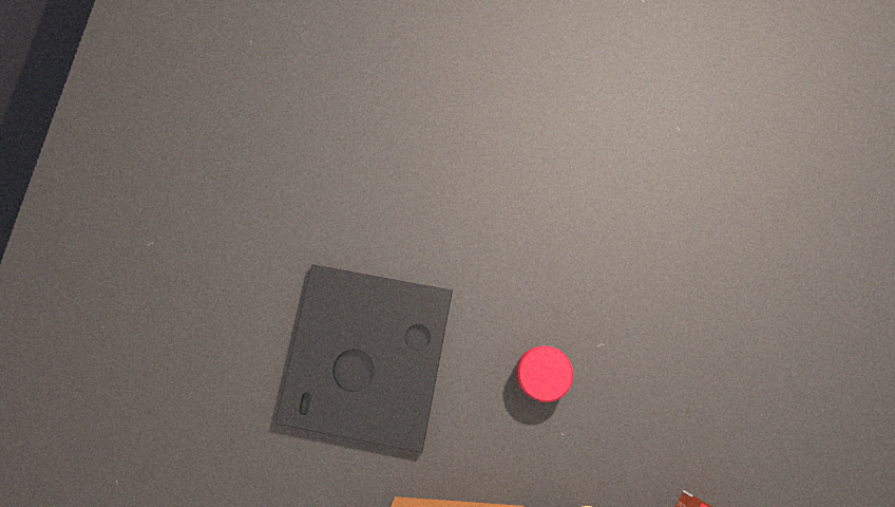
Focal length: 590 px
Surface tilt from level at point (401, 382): 0 deg
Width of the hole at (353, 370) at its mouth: 1.4 inches
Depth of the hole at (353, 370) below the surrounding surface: 0.3 inches
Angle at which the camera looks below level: 80 deg
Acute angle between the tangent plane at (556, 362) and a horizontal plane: 0 deg
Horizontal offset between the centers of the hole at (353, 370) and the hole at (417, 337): 2.3 inches
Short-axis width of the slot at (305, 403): 0.3 inches
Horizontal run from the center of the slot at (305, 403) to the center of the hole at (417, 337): 4.2 inches
